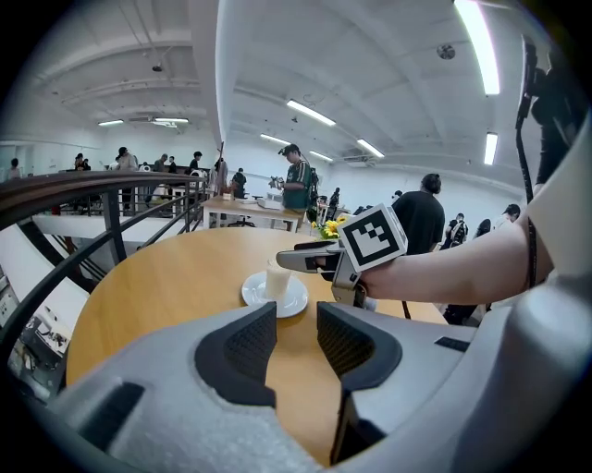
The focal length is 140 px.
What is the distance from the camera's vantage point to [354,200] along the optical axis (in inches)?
207.27

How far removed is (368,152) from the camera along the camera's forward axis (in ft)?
14.099

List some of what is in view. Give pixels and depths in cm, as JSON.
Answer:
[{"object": "cup", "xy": [277, 281], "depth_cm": 26.8}, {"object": "dish", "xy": [294, 302], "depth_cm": 28.8}]

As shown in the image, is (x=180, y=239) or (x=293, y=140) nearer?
(x=180, y=239)

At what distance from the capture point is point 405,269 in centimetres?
14.0

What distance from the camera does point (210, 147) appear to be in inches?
155.90

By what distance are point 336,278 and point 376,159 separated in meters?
5.674

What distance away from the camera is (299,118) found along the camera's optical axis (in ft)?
11.057

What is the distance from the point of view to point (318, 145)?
4.980 m

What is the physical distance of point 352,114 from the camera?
2.671 meters

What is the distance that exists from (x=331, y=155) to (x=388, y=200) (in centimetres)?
296.2

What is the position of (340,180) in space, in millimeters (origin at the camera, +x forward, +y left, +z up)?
(5720, -1931, 2431)

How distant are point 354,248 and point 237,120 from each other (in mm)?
5629

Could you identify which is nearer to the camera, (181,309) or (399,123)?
(181,309)

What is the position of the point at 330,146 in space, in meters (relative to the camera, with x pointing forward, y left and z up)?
(4.840, -1.330, 3.519)

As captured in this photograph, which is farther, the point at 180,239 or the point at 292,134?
the point at 292,134

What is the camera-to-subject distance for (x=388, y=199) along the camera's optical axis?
13.957ft

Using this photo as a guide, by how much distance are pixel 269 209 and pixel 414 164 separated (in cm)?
473.7
